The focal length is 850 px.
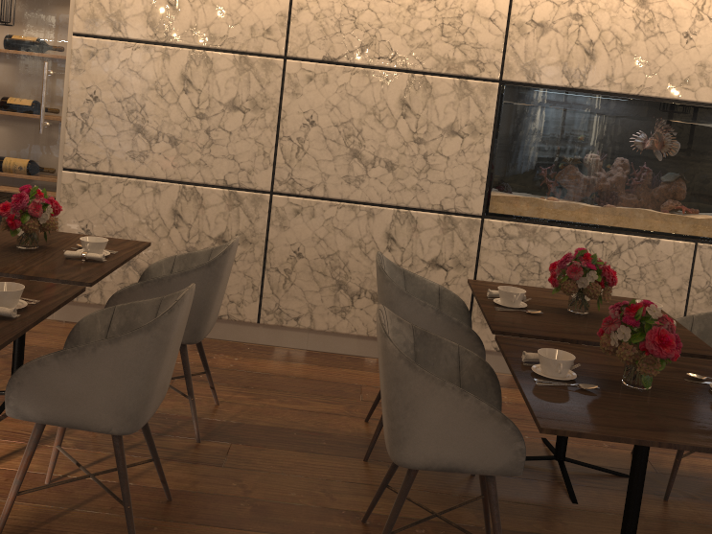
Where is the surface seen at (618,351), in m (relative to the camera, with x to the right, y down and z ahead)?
(0.85, 0.27, 2.80)

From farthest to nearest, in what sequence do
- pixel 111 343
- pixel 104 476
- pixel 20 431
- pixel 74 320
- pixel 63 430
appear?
pixel 74 320
pixel 20 431
pixel 104 476
pixel 63 430
pixel 111 343

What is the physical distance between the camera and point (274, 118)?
16.0 ft

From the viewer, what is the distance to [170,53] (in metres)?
4.80

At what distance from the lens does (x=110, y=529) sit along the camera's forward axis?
3.00m

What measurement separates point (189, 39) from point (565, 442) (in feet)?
9.69

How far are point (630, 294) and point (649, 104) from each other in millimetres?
1115

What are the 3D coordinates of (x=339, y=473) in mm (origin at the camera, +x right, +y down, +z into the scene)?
(-68, 850, 3628)

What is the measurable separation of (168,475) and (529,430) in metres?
1.83

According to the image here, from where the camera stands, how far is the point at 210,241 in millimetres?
5022

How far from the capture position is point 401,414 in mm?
2704

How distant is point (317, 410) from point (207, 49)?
213 cm

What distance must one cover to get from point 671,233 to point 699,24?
120cm

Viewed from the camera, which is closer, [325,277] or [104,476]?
[104,476]

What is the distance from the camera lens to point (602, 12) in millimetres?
4697

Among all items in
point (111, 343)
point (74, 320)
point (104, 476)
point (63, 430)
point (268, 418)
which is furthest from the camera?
point (74, 320)

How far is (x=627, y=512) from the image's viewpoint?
9.59 feet

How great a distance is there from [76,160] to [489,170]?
2423mm

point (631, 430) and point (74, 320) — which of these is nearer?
point (631, 430)

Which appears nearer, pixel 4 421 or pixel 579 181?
pixel 4 421

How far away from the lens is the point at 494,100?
481cm

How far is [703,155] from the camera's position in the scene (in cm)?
487

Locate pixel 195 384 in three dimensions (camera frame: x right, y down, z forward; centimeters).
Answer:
(-82, 60, 441)
